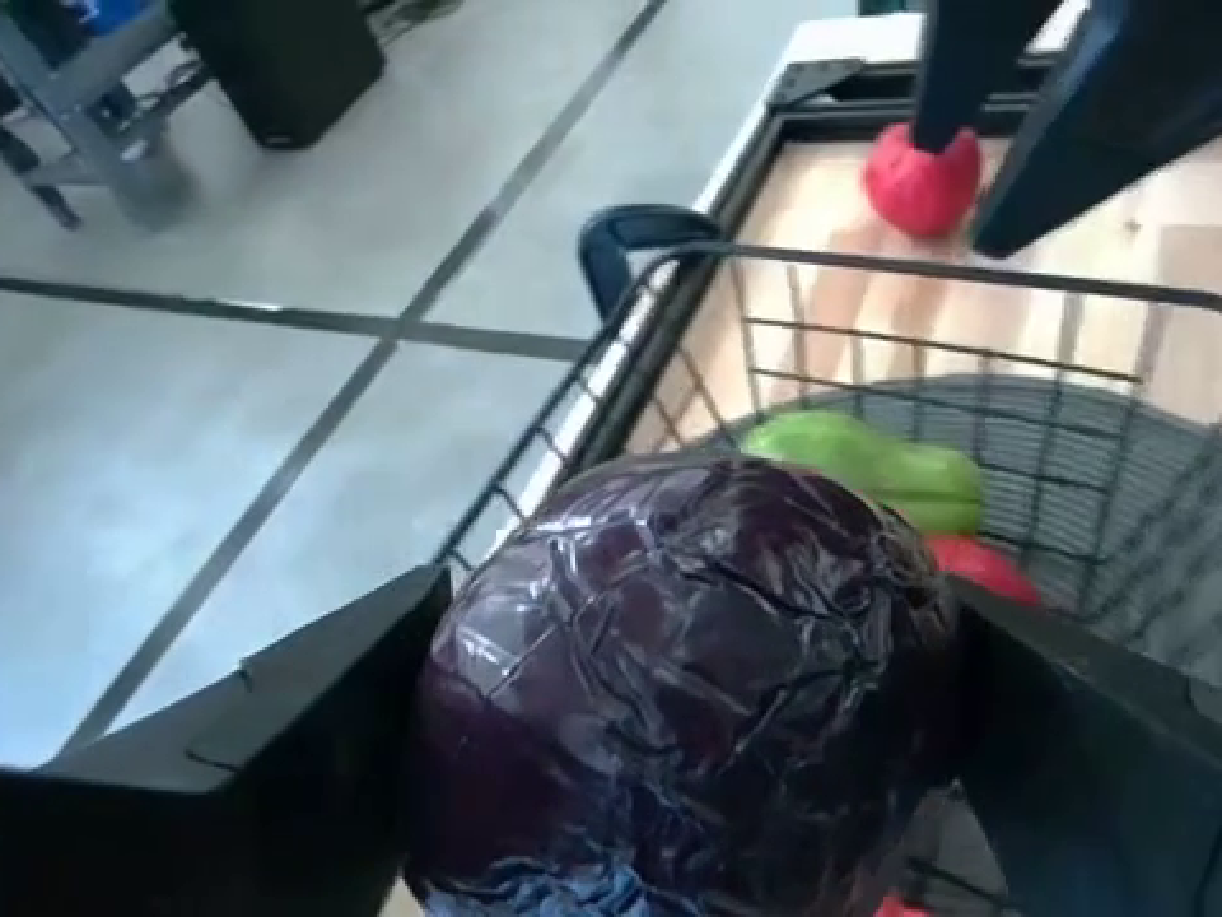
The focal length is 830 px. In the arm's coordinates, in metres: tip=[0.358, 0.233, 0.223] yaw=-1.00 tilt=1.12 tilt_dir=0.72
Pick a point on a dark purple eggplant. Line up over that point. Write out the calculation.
Dark purple eggplant: at (681, 676)
Going straight down, the gripper lands at: (700, 609)
Error right in the image: about 0.003 m
Error up in the image: about -0.025 m
Image right, in the arm's axes = (cos(yaw), sin(yaw)) = (cos(-1.00), sin(-1.00)) = (0.540, -0.841)
Image up, in the arm's axes = (-sin(yaw), cos(yaw)) = (0.841, 0.540)
Move = error right * image right + error up * image up = 0.003 * (0.540, -0.841) + (-0.025) * (0.841, 0.540) = (-0.019, -0.016) m
New position = tip + move = (0.358, 0.233) + (-0.019, -0.016) = (0.339, 0.217) m
Distance to move = sqrt((-0.019)^2 + (-0.016)^2) = 0.025 m
Lined up to begin with (within 0.02 m)? 0.025 >= 0.02, so no
